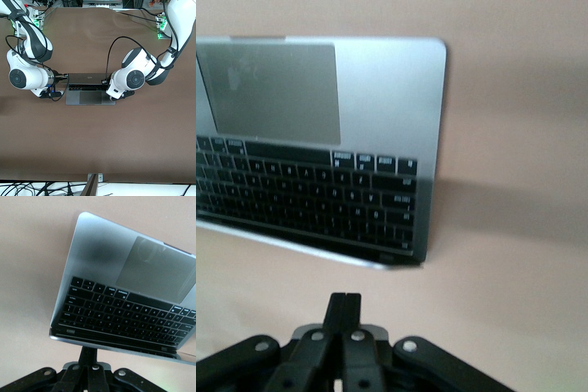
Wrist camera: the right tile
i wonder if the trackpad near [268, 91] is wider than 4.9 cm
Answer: Yes.
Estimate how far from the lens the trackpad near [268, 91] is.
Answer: About 27.6 cm.
